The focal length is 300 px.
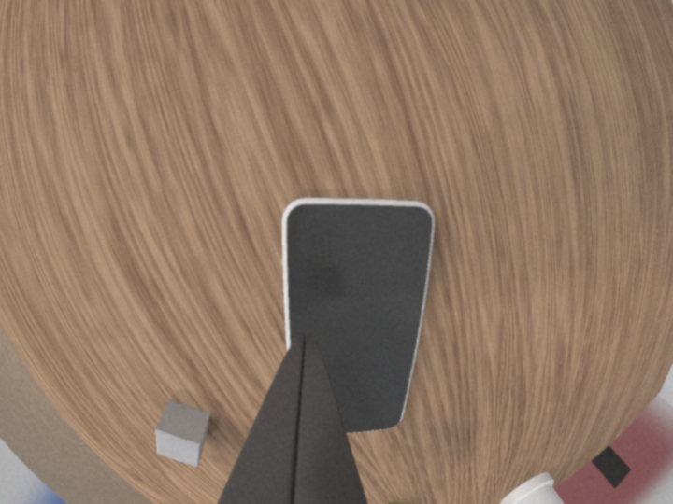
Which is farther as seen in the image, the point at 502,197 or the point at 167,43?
the point at 502,197

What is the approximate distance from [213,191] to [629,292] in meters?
0.36

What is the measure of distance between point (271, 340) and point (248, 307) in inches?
0.88

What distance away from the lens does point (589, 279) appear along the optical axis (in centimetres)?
17.0

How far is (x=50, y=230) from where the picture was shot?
11.7cm

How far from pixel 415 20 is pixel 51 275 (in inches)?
10.08

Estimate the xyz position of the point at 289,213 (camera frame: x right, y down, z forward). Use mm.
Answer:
(-20, -17, 125)

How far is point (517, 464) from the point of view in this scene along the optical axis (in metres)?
0.24

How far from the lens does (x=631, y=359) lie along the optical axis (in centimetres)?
22.5

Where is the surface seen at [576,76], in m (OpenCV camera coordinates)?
(0.161, -0.118, 0.126)

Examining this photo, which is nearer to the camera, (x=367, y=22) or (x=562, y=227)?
(x=367, y=22)

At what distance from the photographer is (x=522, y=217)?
0.15m

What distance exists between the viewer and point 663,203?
0.545 ft

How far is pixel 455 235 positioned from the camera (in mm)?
146

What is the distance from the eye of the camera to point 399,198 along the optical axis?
13.7cm

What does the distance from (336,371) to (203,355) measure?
7.5 cm

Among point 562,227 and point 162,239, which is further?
point 562,227

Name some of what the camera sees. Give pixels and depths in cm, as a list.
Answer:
- block (182, 433): 13.5 cm
- phone (359, 297): 13.9 cm
